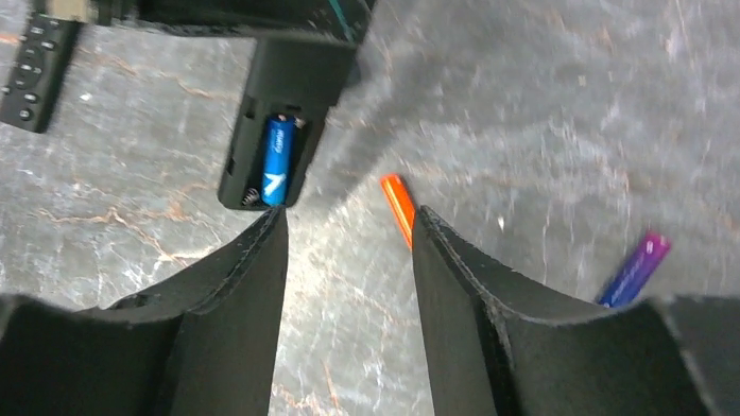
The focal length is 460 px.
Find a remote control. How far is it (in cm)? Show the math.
Pixel: (33, 86)
Opposite edges: (14, 63), (61, 79)
Size in the image = sqrt((61 - 14)^2 + (79 - 63)^2) = 50 px
Physical size ≈ 3.3 cm
Distance = focal length * physical size / size in the image = 460 * 3.3 / 50 = 30.4 cm
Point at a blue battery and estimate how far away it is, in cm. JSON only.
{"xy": [279, 137], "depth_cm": 18.4}
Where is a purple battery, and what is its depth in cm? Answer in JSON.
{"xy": [655, 245], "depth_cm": 18.7}
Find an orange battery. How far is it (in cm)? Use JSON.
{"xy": [392, 185], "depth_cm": 22.7}
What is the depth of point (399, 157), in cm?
23.2
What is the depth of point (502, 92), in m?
0.222
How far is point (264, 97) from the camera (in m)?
0.169
